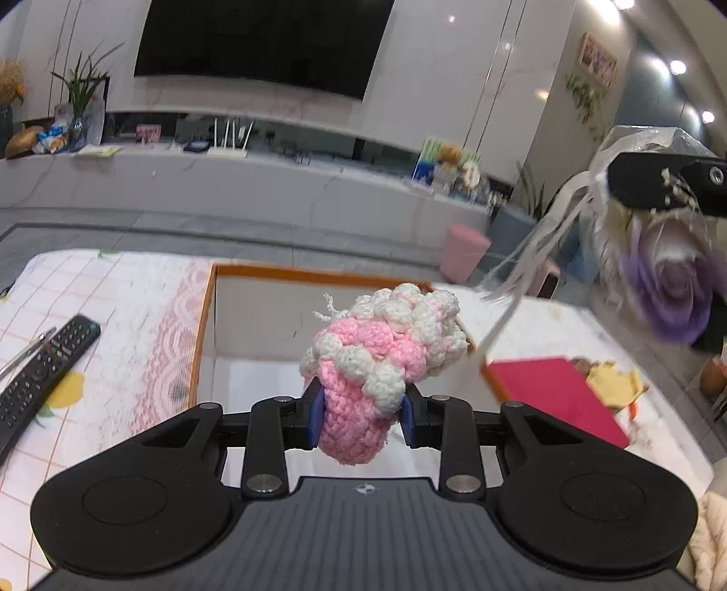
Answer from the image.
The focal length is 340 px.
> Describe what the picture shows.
A black two-jaw gripper holds a fluffy pink and white object over a white box on a table with a patterned cover, with a remote control to the left and a large dark screen on the wall behind.
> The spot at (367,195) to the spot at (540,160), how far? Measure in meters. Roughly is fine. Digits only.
1.3
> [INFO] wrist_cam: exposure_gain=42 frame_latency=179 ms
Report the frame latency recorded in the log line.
The frame latency is 179 ms.
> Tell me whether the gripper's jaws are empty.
No, the jaws are holding a fluffy pink and white object.
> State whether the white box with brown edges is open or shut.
Open at the top
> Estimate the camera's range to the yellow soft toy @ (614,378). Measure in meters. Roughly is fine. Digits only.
0.4
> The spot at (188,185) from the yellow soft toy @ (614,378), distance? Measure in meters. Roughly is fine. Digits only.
1.7
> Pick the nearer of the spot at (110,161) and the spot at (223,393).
spot at (223,393)
